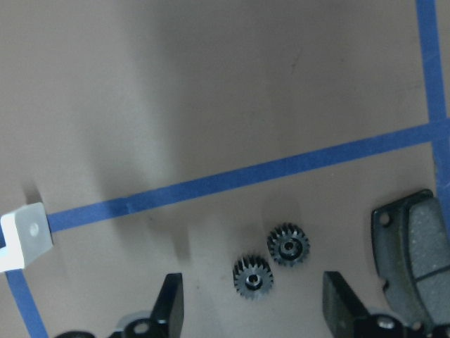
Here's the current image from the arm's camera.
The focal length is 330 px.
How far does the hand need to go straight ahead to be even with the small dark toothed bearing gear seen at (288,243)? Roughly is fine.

0.02 metres

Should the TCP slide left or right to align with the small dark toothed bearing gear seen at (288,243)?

right

